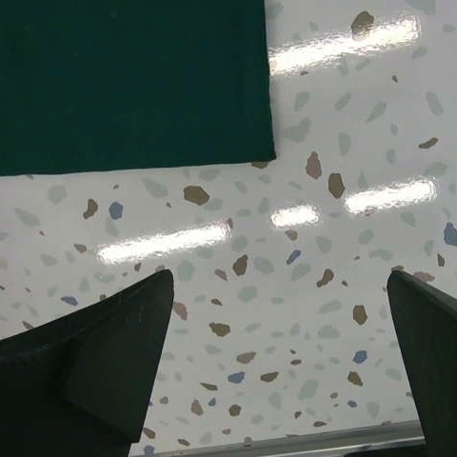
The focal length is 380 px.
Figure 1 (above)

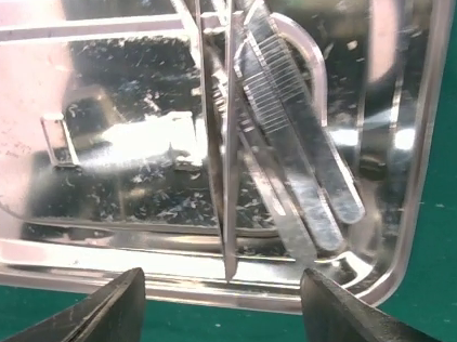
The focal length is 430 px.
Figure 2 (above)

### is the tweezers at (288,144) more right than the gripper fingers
Yes.

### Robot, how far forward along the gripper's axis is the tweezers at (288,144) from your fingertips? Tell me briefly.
That'd be 5.1 cm.

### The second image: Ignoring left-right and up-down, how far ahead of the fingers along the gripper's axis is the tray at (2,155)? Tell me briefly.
7.5 cm along the approach axis.

